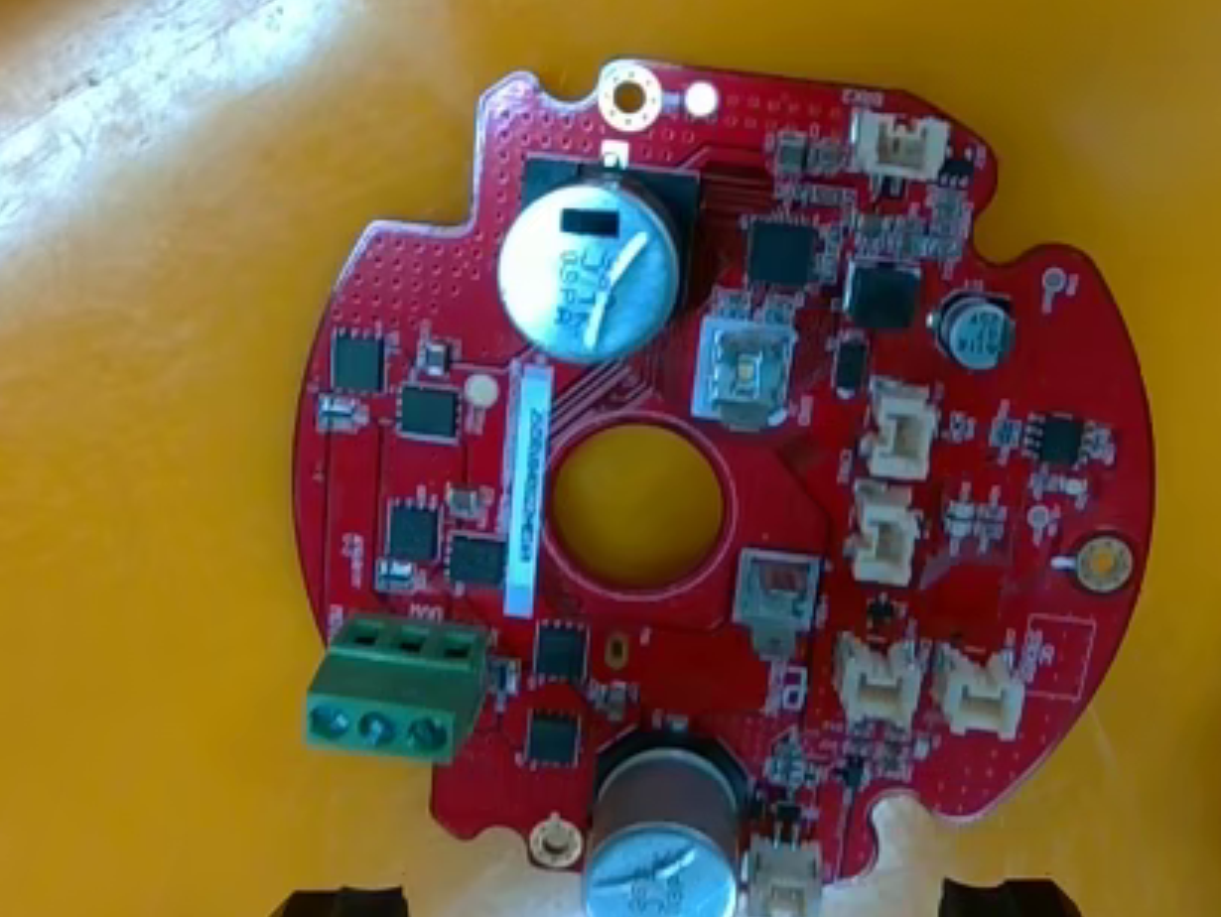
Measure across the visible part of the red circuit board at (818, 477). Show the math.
Real size ≈ 9.0 cm
Opposite edges: (300, 419), (1149, 515)
Apparent size = √((1149 - 300)² + (515 - 419)²) = 854 px
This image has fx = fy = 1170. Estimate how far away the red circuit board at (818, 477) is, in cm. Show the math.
Depth = focal length · real size / apparent size = 1170 · 9.0 / 854 = 12.3 cm
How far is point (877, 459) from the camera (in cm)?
11.5
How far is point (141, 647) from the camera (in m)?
0.13
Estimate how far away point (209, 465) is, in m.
0.13
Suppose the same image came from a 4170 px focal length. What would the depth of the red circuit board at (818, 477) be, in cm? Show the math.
Depth = focal length · real size / apparent size = 4170 · 9.0 / 854 = 43.9 cm
